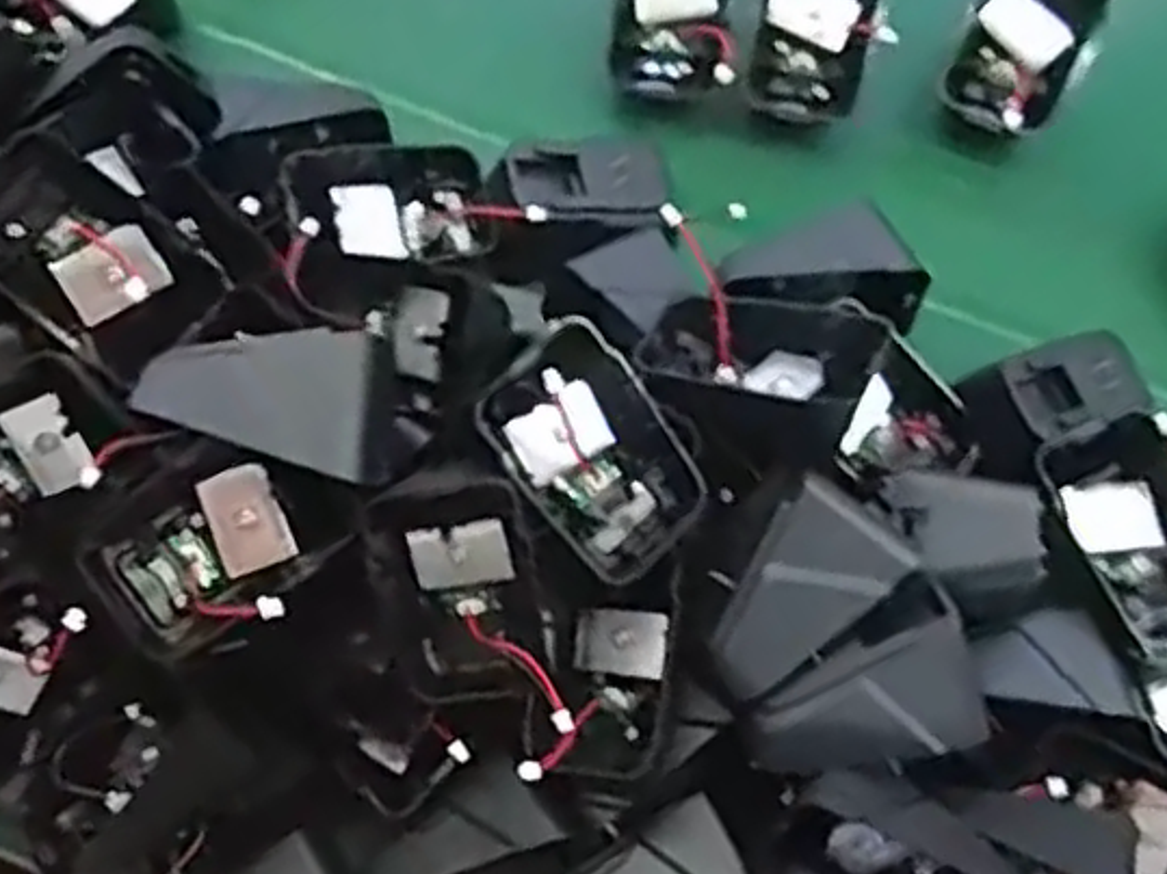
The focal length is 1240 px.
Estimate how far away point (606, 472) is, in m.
0.33
